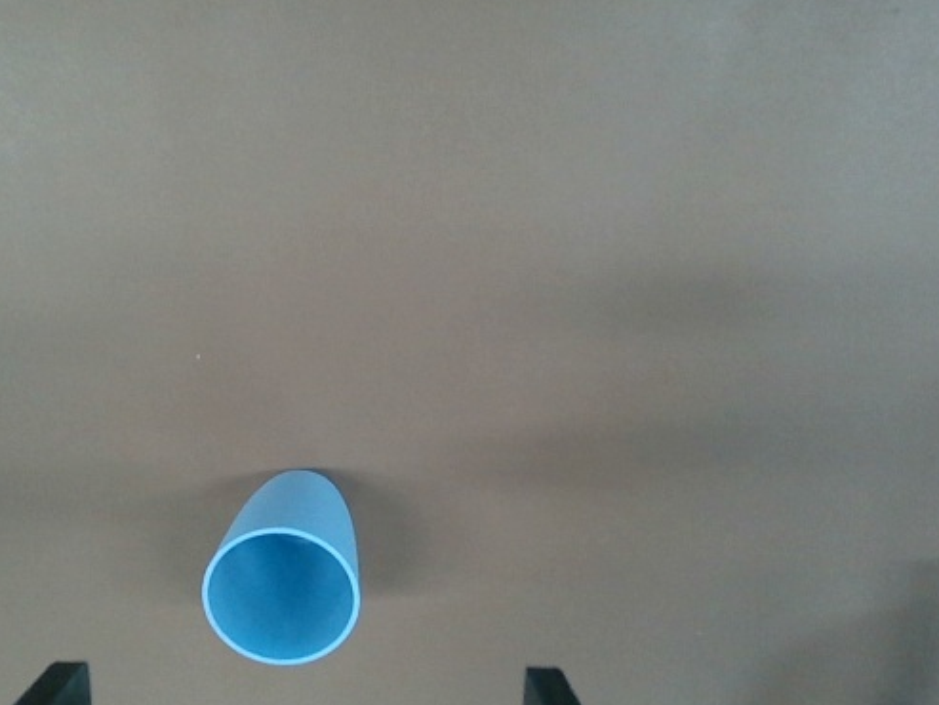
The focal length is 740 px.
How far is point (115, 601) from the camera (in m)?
0.492
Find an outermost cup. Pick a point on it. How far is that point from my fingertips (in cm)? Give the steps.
Where the fingertips would meet: at (314, 685), depth ≈ 16.4 cm
Outermost cup: at (279, 585), depth ≈ 43.4 cm
Forward = object depth − fingertip depth = 43.4 − 16.4 = 27.0 cm
Right of the fingertips ≈ -3.8 cm
Down from the fingertips ≈ 4.0 cm
Straight-line distance = √(forward² + right² + down²) = √(27.0² + (-3.8)² + 4.0²) = 27.6 cm
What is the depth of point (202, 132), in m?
0.398
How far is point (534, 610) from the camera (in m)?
0.488
